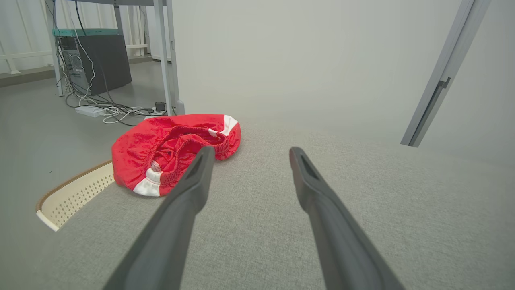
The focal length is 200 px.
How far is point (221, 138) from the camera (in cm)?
34.5
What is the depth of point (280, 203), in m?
0.27
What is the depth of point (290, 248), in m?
0.21
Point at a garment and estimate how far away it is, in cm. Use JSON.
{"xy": [168, 151], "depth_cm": 32.5}
